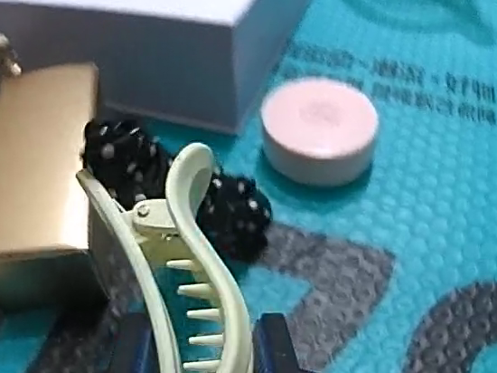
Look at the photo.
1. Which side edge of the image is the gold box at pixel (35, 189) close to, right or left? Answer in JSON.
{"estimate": "left"}
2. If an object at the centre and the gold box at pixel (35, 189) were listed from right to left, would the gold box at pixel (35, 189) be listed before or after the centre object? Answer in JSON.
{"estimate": "after"}
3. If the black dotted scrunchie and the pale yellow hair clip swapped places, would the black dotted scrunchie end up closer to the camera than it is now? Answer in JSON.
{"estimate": "yes"}
